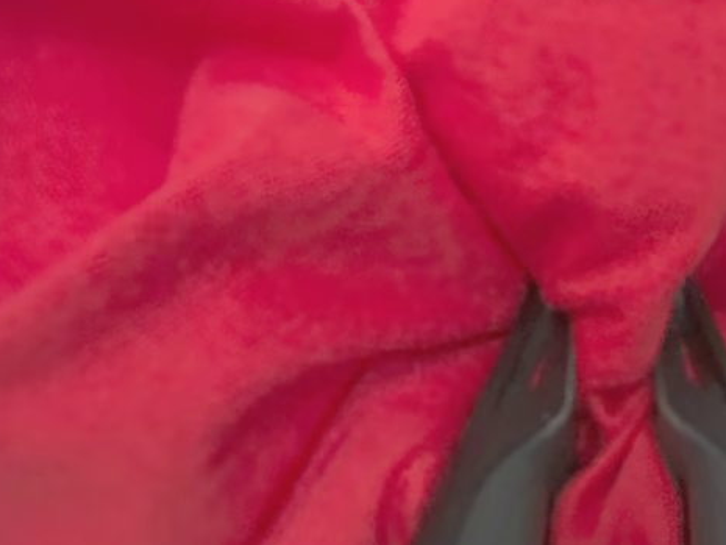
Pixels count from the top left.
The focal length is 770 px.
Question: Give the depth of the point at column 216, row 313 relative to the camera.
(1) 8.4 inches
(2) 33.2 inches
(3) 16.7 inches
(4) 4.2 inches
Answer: 4

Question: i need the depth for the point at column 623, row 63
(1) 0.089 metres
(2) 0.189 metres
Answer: 1

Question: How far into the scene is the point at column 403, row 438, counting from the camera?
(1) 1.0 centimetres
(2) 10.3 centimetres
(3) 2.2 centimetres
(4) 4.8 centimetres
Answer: 2

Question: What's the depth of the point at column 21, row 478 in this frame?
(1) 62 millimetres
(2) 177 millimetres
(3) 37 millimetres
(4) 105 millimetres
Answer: 4

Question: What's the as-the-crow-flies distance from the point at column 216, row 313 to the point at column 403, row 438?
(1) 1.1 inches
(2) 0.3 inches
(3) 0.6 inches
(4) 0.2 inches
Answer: 1

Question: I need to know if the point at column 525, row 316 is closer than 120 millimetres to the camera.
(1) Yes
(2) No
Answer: 1

